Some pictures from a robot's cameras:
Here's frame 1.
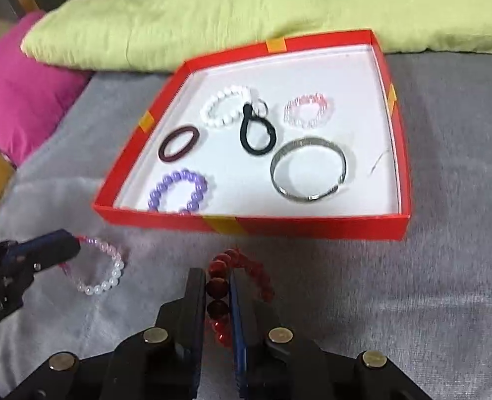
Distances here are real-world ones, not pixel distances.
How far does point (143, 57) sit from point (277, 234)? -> 358 mm
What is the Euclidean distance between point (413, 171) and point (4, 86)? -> 704 mm
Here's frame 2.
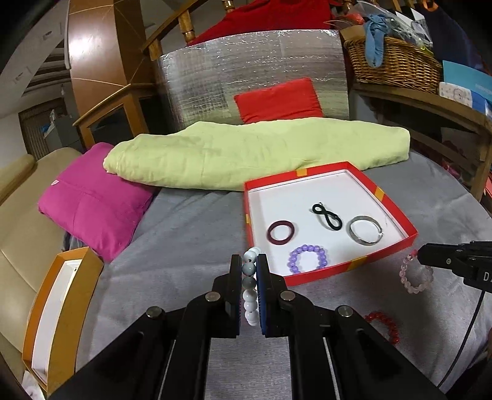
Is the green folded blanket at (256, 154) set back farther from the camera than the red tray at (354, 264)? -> Yes
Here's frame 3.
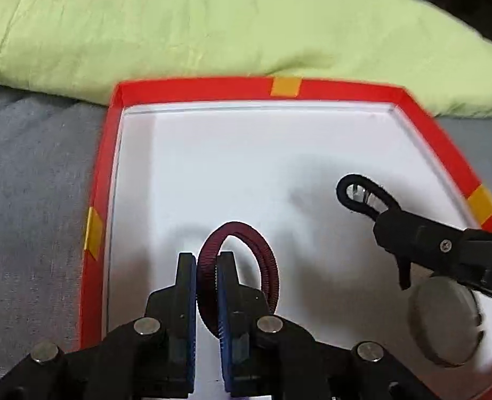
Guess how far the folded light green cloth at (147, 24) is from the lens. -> 213 mm
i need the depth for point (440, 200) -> 226 mm
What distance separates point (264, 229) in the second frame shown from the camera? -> 328 mm
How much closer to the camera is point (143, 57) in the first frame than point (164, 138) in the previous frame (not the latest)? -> 78 mm
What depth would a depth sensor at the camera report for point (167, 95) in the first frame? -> 367 mm
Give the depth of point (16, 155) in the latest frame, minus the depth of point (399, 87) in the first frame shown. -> -84 mm
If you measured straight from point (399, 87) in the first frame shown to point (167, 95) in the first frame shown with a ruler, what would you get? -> 279 mm
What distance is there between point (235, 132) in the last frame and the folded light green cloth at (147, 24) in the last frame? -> 107 mm
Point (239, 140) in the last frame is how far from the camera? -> 232 mm
